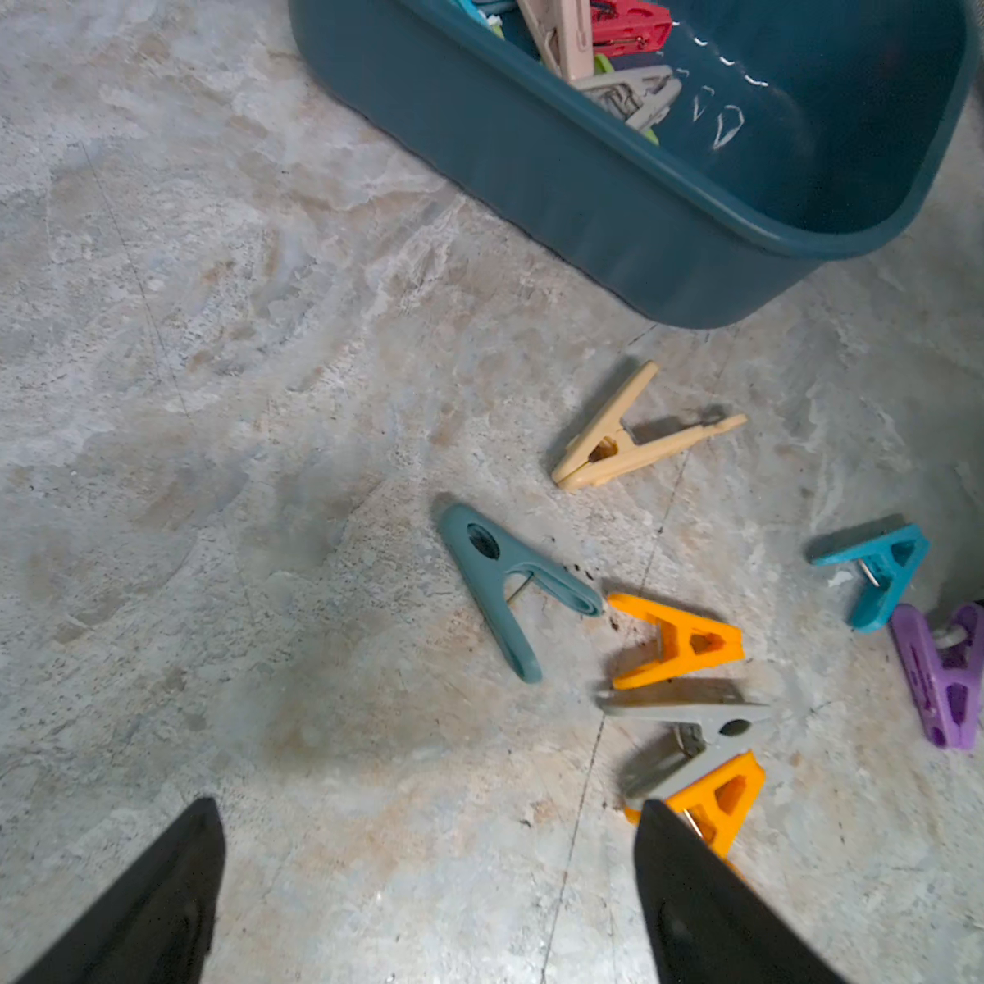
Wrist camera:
If the arm swaps the places of the orange pin at (x=699, y=644) and the purple clothespin at (x=945, y=674), which way does the orange pin at (x=699, y=644) travel in the image, left or right?
(A) right (B) left
Answer:
(A) right
Nudge the purple clothespin at (x=945, y=674) a little leftward in the picture: are the orange pin at (x=699, y=644) and the purple clothespin at (x=945, y=674) then closer together or further apart?
(A) further apart (B) closer together
Answer:
(B) closer together
